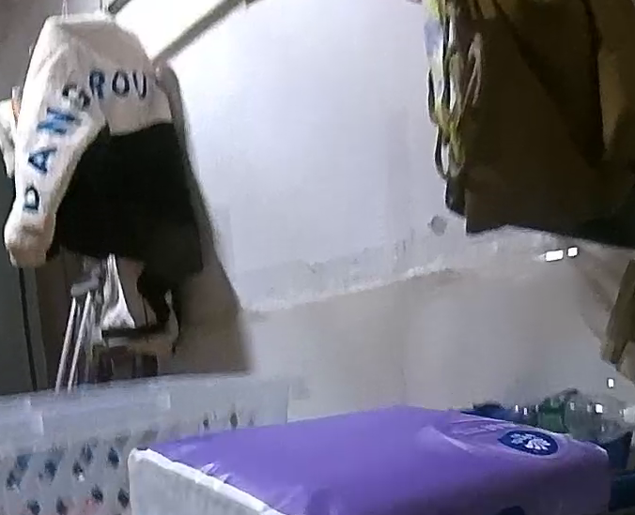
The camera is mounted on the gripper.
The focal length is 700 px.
Question: Guess how far the spot at x=623, y=225 is from the lens.
A: 76.8 cm
B: 54.8 cm
Answer: A

Question: In this picture, how far from the camera is the spot at x=343, y=73?
A: 38.6 cm
B: 70.6 cm
C: 236.9 cm
D: 129.4 cm
Answer: D

Question: Give an estimate of the distance between the spot at x=236, y=397 and the spot at x=524, y=37.
A: 112.1 cm
B: 60.1 cm
Answer: B

Question: Quick one: depth of the spot at x=441, y=500?
A: 7.7 cm
B: 15.1 cm
Answer: B

Question: I'd like to know the distance between the spot at x=441, y=500 and the spot at x=147, y=330.
A: 155.4 cm
B: 73.6 cm
Answer: A

Question: The spot at x=236, y=397 is how far from the camera?
A: 18.8 cm
B: 33.9 cm
Answer: B

Question: So how far away from us is the spot at x=147, y=330 in this picture?
A: 241.1 cm
B: 75.7 cm
C: 111.4 cm
D: 163.9 cm
Answer: D

Question: What's the z-distance of the spot at x=256, y=477 from the camera?
A: 25.0 cm
B: 37.7 cm
C: 16.6 cm
Answer: C

